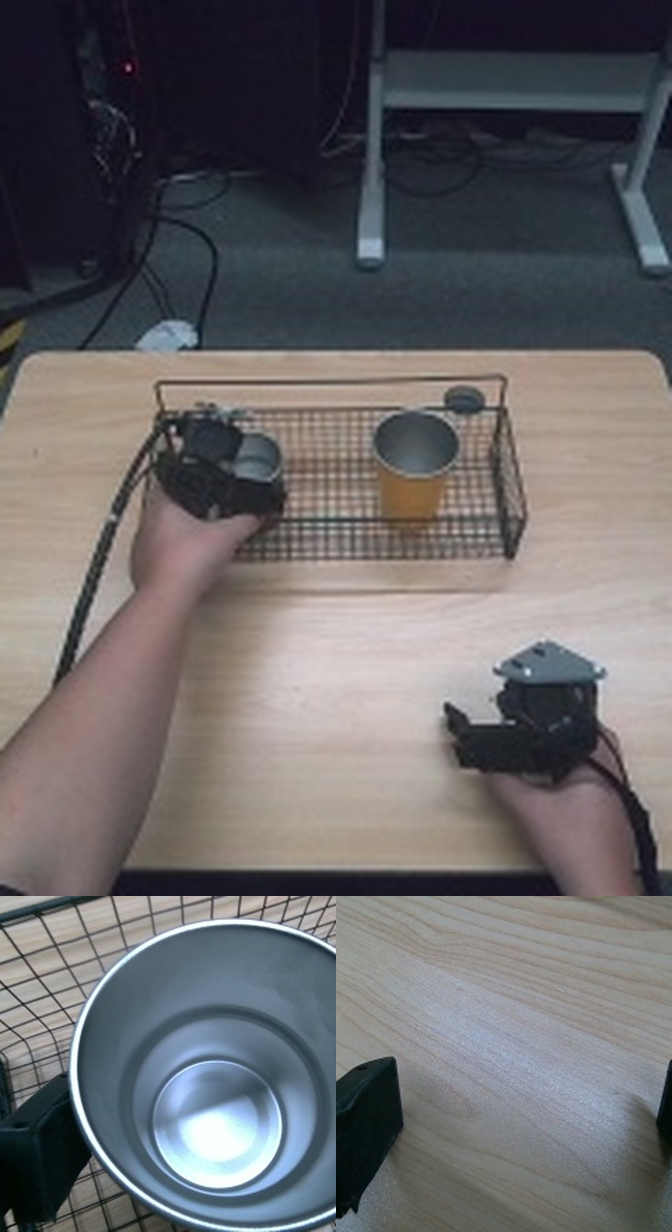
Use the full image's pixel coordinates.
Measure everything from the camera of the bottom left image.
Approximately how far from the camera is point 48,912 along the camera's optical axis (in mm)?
115

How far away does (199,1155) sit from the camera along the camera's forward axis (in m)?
0.13

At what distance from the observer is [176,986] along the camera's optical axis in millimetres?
100

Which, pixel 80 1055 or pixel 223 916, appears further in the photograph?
pixel 223 916

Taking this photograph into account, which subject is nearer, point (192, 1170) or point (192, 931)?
point (192, 931)

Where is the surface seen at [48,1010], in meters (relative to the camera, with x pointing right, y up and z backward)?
(-0.067, 0.031, -0.177)

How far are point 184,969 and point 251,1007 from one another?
32 millimetres

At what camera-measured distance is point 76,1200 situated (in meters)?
0.14

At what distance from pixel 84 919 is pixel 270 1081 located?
0.524 ft

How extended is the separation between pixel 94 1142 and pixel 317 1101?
0.08m

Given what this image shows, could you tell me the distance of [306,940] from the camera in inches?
3.17

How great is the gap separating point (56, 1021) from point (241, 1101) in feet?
0.36

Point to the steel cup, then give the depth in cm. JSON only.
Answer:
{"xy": [241, 1078], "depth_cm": 13.8}

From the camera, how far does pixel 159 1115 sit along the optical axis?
0.451ft

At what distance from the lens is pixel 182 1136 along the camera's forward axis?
13.6 centimetres

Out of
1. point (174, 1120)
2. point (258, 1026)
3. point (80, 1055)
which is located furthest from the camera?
point (174, 1120)

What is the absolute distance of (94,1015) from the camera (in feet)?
0.25

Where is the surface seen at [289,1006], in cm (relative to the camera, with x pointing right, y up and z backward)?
(4.2, 2.0, -10.1)
